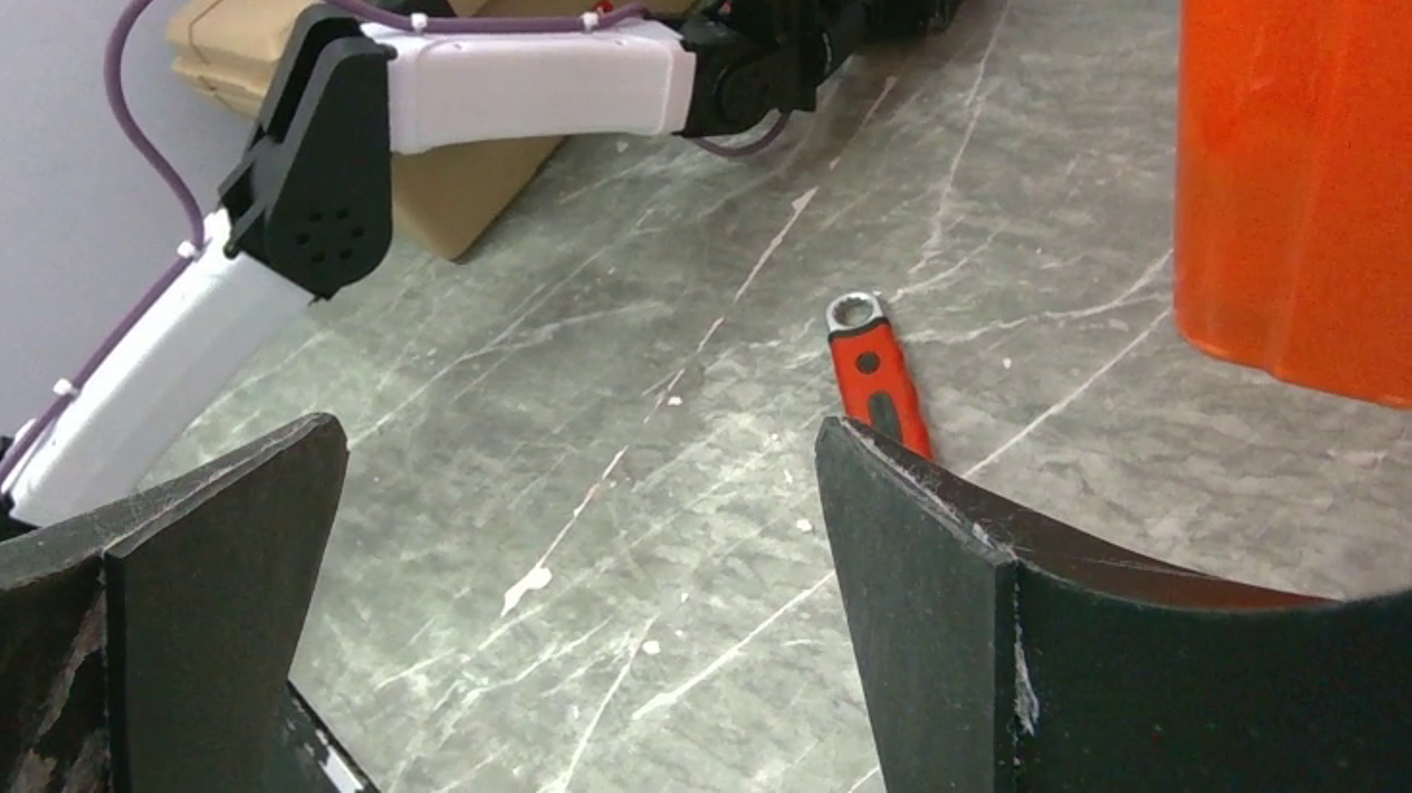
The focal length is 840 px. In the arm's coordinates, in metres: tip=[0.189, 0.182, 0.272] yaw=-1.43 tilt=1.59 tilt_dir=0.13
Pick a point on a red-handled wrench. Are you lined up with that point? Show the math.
Red-handled wrench: pixel (871, 369)
Spot straight below the gripper: (873, 780)
Error right in the picture: about 0.039 m
Error up in the picture: about 0.186 m
Picture right, in the arm's axes = (cos(yaw), sin(yaw)) = (cos(-1.43), sin(-1.43)) = (0.140, -0.990)
Picture up, in the arm's axes = (-sin(yaw), cos(yaw)) = (0.990, 0.140)
Move = error right * picture right + error up * picture up = 0.039 * (0.140, -0.990) + 0.186 * (0.990, 0.140) = (0.190, -0.013) m
Target = tip + move = (0.189, 0.182) + (0.190, -0.013) = (0.379, 0.169) m
Length of the move = sqrt(0.190^2 + (-0.013)^2) = 0.190 m
Lined up (within 0.02 m)? 0.190 >= 0.02, so no
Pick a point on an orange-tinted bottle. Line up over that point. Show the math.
Orange-tinted bottle: pixel (1295, 0)
Spot straight below the gripper: (873, 780)
Error right in the picture: about 0.186 m
Error up in the picture: about 0.142 m
Picture right, in the arm's axes = (cos(yaw), sin(yaw)) = (cos(-1.43), sin(-1.43)) = (0.140, -0.990)
Picture up, in the arm's axes = (-sin(yaw), cos(yaw)) = (0.990, 0.140)
Move = error right * picture right + error up * picture up = 0.186 * (0.140, -0.990) + 0.142 * (0.990, 0.140) = (0.167, -0.164) m
Target = tip + move = (0.189, 0.182) + (0.167, -0.164) = (0.356, 0.018) m
Length of the move = sqrt(0.167^2 + (-0.164)^2) = 0.234 m
Already lined up (within 0.02 m)? 0.234 >= 0.02, so no
